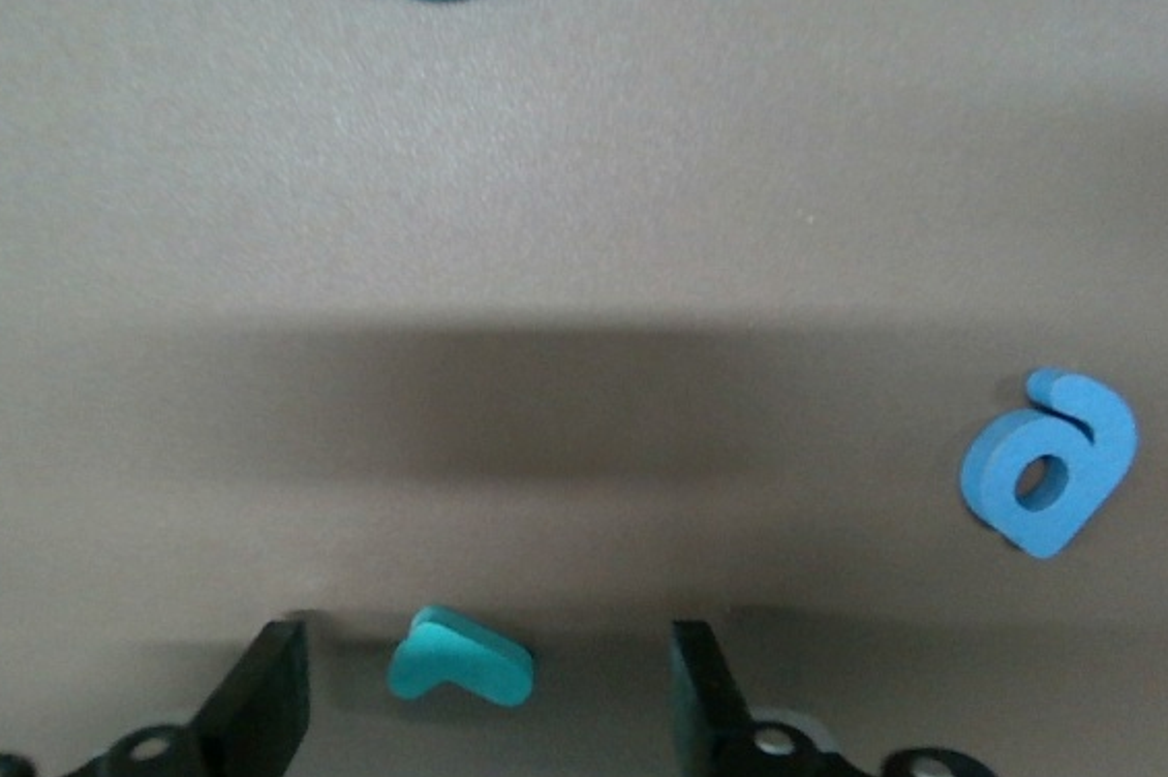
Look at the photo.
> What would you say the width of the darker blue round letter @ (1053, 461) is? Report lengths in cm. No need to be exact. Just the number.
3
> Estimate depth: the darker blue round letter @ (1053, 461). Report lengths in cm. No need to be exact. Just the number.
15
